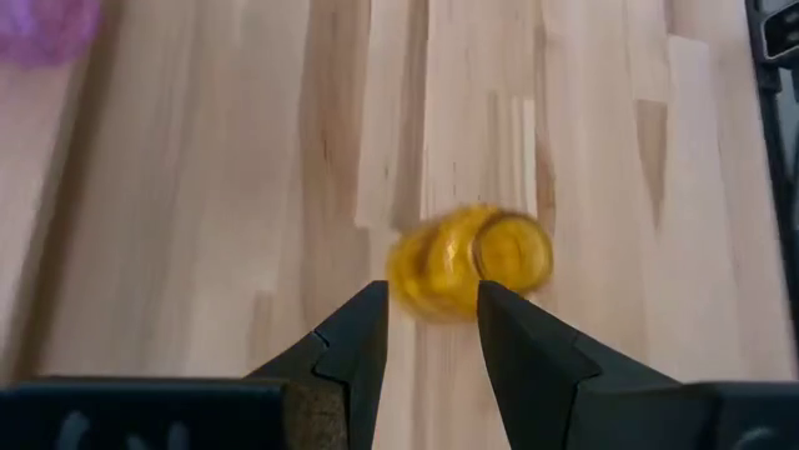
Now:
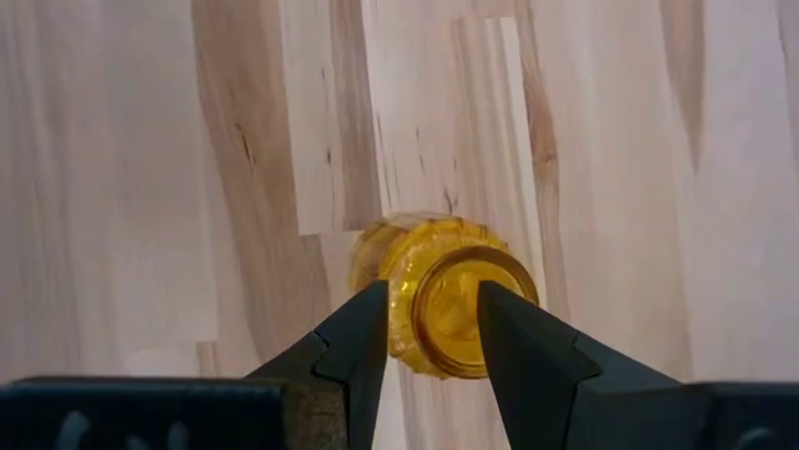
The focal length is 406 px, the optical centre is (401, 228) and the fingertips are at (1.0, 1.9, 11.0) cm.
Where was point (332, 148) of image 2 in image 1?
[390, 165]
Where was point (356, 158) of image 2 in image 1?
[407, 175]
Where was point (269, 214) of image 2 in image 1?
[333, 205]
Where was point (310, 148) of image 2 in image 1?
[373, 161]
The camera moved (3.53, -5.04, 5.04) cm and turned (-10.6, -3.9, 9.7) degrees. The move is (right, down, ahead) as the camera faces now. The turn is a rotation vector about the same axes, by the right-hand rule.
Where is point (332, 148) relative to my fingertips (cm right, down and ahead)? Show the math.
In image 1: (390, 165)
Lens distortion: small
Without the rotation = (390, 165) rotated by (10.6, 3.9, -9.7) degrees = (400, 86)
Shift in x = 400 - 332 = 68 px
Pixels from centre = 400 - 401 = -1 px
Depth = (focal length × move right - pixels from centre × move ahead) / shift = (406 × 3.53 - (-1) × 5.04) / 68 = (1433.18 - (-5.04)) / 68 = 1438.22 / 68 = 21.2 cm
Right of the camera = (x - centre x) × depth / focal length = (332 - 401) × 21.2 / 406 = -3.6 cm
Down from the camera = (y - centre y) × depth / focal length = (148 - 228) × 21.2 / 406 = -4.2 cm
From the fingertips = (right, down, depth) - fingertips = (-3.6, -4.2, 21.2) - (1.0, 1.9, 11.0) = (-4.6, -6.1, 10.2) cm
Would closing now pinch that exact spot? no
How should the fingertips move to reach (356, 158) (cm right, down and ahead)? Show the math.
In image 1: (407, 175)
Lens distortion: small
Without the rotation = (407, 175) rotated by (10.6, 3.9, -9.7) degrees = (420, 93)
Shift in y = 93 - 158 = -65 px
Pixels from centre = 93 - 228 = -135 px
Depth = (focal length × move down - pixels from centre × move ahead) / shift = (406 × (-5.04) - (-135) × 5.04) / (-65) = (-2046.24 - (-680.4)) / (-65) = -1365.84 / (-65) = 21.0 cm
Right of the camera = (x - centre x) × depth / focal length = (356 - 401) × 21.0 / 406 = -2.3 cm
Down from the camera = (y - centre y) × depth / focal length = (158 - 228) × 21.0 / 406 = -3.6 cm
From the fingertips = (right, down, depth) - fingertips = (-2.3, -3.6, 21.0) - (1.0, 1.9, 11.0) = (-3.3, -5.5, 10.0) cm
Would closing now pinch that exact spot? no
